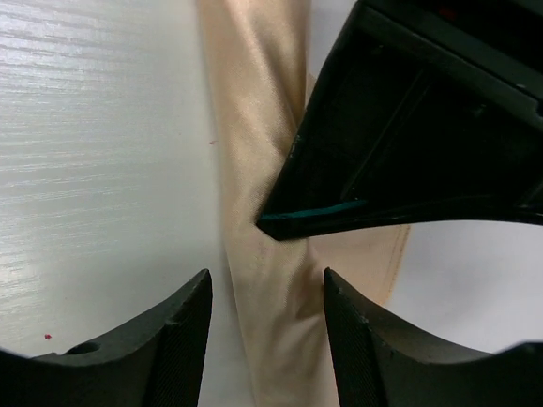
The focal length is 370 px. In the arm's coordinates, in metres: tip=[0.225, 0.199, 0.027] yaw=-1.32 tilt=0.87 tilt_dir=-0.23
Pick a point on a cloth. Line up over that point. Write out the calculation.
Cloth: at (254, 39)
Spot straight below the gripper: (257, 273)
Offset right in the image ≈ -0.001 m
Offset up in the image ≈ 0.093 m
Image right, in the arm's axes = (cos(yaw), sin(yaw)) = (cos(-1.32), sin(-1.32)) = (0.248, -0.969)
Image up, in the arm's axes = (-sin(yaw), cos(yaw)) = (0.969, 0.248)
Move = offset right × image right + offset up × image up = -0.001 × (0.248, -0.969) + 0.093 × (0.969, 0.248) = (0.090, 0.024) m
Goal = tip + move = (0.225, 0.199) + (0.090, 0.024) = (0.315, 0.223) m
Length of the move = √(0.090² + 0.024²) = 0.093 m
Lined up before moving (within 0.02 m)? 0.093 ≥ 0.02, so no
